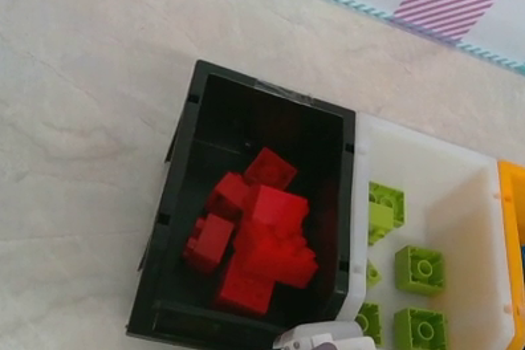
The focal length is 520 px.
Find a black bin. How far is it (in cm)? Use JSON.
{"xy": [236, 113], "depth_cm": 38.2}
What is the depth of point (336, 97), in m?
0.485
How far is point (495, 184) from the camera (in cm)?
38.9
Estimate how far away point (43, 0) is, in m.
0.430
